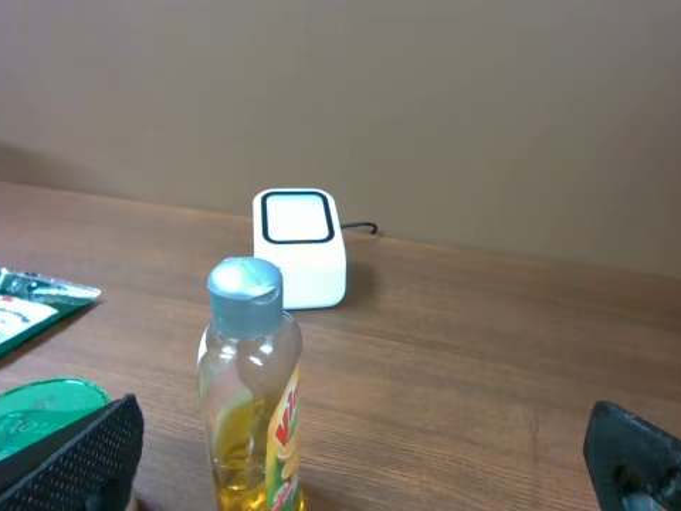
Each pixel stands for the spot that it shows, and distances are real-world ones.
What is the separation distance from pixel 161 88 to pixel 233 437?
565 millimetres

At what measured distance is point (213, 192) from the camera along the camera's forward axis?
687mm

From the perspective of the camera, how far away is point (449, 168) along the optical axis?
0.582 metres

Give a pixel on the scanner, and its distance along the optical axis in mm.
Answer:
(298,266), 446 mm

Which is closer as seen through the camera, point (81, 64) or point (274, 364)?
point (274, 364)

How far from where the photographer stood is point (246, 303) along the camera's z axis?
188 mm

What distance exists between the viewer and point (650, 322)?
0.467 m

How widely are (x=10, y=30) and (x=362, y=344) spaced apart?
2.203ft

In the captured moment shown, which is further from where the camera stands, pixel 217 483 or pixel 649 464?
pixel 217 483

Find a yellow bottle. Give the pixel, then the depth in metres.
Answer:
(253, 383), 0.201 metres

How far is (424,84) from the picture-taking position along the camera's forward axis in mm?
547

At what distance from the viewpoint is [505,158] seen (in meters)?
0.558

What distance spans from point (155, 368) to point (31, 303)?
5.91 inches

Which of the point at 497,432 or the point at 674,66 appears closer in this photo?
the point at 497,432

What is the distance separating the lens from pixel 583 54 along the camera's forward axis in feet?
1.605

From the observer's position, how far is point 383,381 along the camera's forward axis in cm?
37.7

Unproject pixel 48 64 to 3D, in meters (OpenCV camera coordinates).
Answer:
(-0.413, -0.272, 0.671)

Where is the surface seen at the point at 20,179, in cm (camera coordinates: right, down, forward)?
(-52.0, -12.4, 77.2)

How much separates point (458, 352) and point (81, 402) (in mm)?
296
